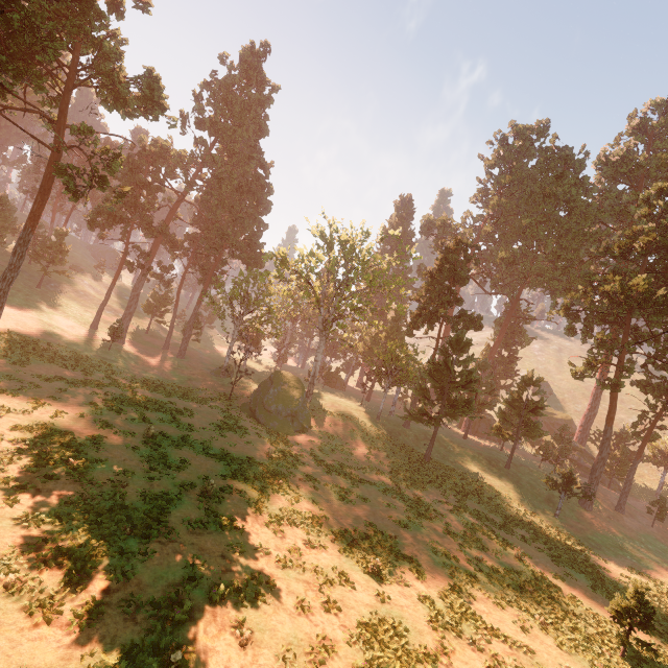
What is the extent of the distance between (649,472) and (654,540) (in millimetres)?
28384

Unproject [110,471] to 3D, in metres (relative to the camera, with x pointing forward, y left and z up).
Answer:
(15.95, 10.69, -6.56)

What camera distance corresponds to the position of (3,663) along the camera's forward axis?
25.0ft

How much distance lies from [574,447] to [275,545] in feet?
171

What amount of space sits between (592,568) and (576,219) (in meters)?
49.3

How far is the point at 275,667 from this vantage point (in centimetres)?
964

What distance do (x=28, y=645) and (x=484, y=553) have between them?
2259 centimetres

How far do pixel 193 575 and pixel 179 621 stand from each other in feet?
6.31

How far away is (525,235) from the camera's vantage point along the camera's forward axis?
51.8 metres

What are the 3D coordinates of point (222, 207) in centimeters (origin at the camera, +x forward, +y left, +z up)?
(4262, 1419, 1618)

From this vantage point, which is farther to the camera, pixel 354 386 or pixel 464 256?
pixel 354 386

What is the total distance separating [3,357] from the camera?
24.9 metres

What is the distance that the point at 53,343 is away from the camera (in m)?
31.1

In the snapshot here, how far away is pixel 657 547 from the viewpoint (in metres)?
32.1

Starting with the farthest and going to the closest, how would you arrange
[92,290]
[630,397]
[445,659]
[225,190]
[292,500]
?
[630,397], [92,290], [225,190], [292,500], [445,659]

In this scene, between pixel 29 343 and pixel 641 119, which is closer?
pixel 29 343

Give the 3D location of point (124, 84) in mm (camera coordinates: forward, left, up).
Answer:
(23031, 14431, 17237)

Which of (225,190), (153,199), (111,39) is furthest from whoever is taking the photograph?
(153,199)

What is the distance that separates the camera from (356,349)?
5631 centimetres

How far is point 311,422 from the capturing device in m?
36.2

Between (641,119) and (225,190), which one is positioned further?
(641,119)

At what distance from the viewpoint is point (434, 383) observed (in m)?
34.4

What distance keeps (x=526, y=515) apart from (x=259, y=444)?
25091 mm
